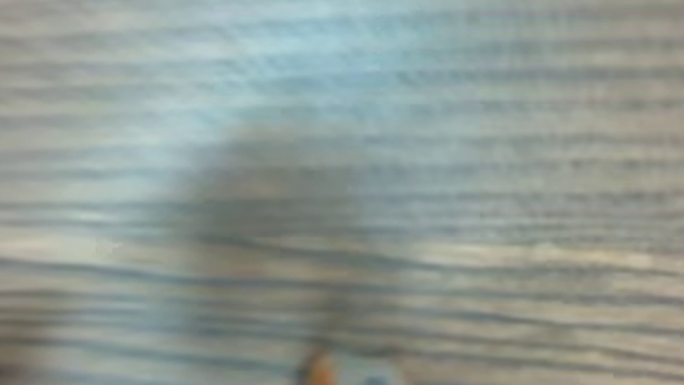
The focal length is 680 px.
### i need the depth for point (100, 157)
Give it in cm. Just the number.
18.9

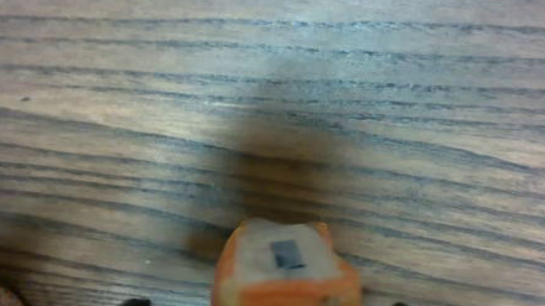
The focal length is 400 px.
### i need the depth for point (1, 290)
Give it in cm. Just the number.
11.4

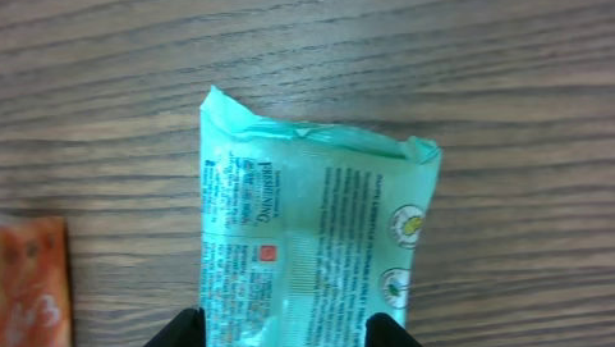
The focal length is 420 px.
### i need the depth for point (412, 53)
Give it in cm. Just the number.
14.9

